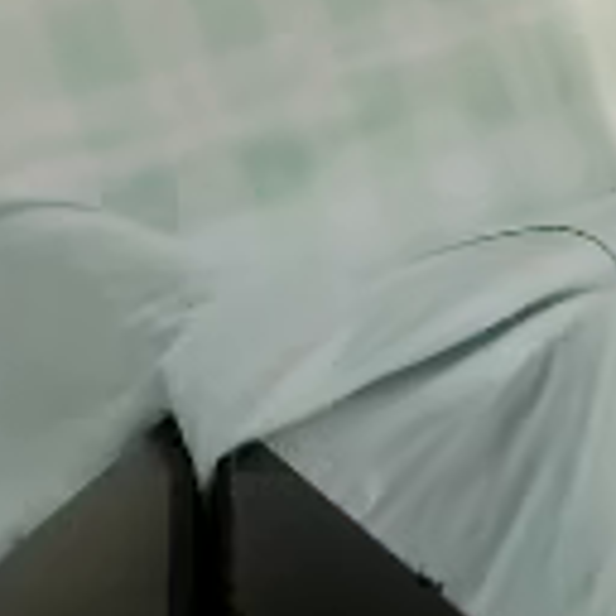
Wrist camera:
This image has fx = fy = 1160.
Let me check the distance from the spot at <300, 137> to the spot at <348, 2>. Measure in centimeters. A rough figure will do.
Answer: 8 centimeters.
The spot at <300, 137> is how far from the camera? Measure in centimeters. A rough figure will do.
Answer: 55 centimeters.
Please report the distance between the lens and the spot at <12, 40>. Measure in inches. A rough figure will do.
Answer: 18 inches.
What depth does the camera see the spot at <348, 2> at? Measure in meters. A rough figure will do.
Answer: 0.58 meters.
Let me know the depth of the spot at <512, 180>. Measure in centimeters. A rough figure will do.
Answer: 63 centimeters.
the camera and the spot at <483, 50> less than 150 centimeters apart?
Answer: Yes.
